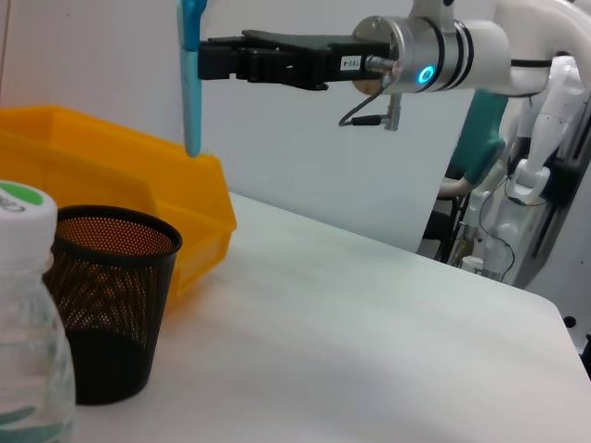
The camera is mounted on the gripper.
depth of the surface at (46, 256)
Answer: roughly 16.6 centimetres
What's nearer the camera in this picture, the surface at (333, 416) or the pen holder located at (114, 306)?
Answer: the pen holder located at (114, 306)
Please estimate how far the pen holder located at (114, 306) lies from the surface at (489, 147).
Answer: roughly 139.5 centimetres
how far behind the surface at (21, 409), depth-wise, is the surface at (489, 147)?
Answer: roughly 138.8 centimetres
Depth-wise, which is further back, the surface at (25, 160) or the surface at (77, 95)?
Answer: the surface at (77, 95)
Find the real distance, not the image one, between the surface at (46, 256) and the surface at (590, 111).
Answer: roughly 200.4 centimetres
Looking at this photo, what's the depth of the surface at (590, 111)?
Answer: roughly 185.2 centimetres
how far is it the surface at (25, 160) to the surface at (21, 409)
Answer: roughly 32.4 centimetres
